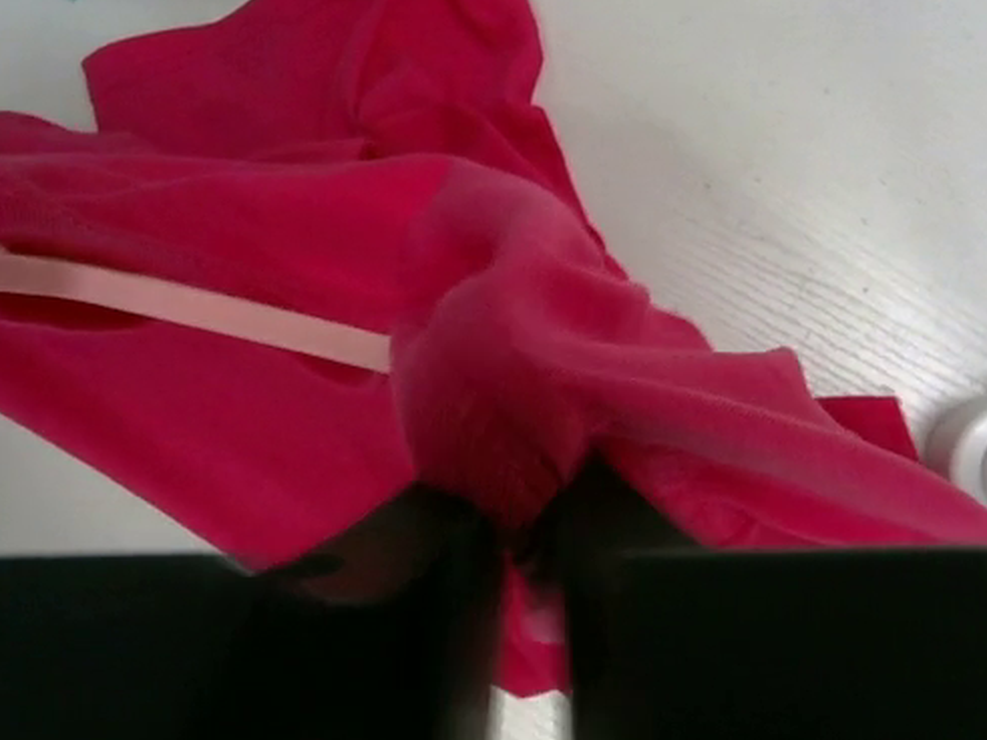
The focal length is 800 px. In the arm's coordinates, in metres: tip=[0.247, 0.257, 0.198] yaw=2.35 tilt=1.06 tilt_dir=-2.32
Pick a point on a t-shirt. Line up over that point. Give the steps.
T-shirt: at (517, 364)
Where the gripper would land: (533, 412)
Offset right in the image ≈ 0.002 m
Offset up in the image ≈ 0.005 m
Image right, in the arm's axes = (cos(yaw), sin(yaw)) = (cos(2.35), sin(2.35)) = (-0.703, 0.711)
Image up, in the arm's axes = (-sin(yaw), cos(yaw)) = (-0.711, -0.703)
Move = offset right × image right + offset up × image up = 0.002 × (-0.703, 0.711) + 0.005 × (-0.711, -0.703) = (-0.005, -0.002) m
New position = tip + move = (0.247, 0.257) + (-0.005, -0.002) = (0.242, 0.255) m
Length of the move = √((-0.005)² + (-0.002)²) = 0.005 m
Lined up already (within 0.02 m)? 0.005 < 0.02, so yes
